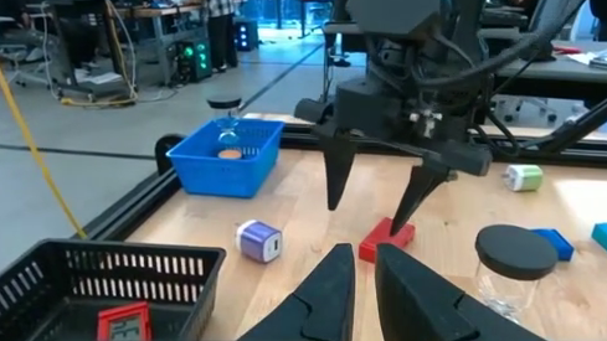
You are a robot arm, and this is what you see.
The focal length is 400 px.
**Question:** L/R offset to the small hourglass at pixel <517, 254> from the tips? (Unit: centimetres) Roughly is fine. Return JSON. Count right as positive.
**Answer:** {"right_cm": 10}

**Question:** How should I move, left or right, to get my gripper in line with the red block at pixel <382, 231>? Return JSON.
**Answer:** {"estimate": "right"}

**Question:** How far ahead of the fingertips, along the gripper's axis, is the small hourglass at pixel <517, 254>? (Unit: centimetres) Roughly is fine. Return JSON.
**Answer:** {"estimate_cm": 11}

